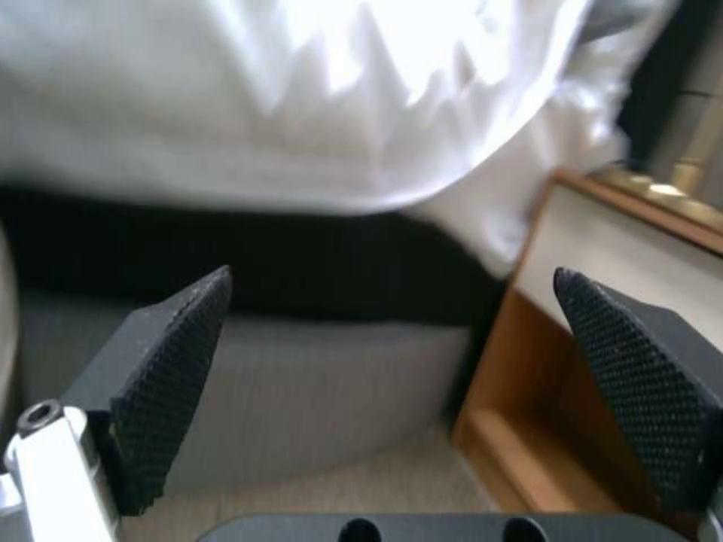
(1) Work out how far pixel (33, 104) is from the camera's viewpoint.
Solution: 0.230 meters
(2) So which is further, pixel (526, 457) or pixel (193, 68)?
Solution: Pixel (526, 457)
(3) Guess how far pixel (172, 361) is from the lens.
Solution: 0.084 meters
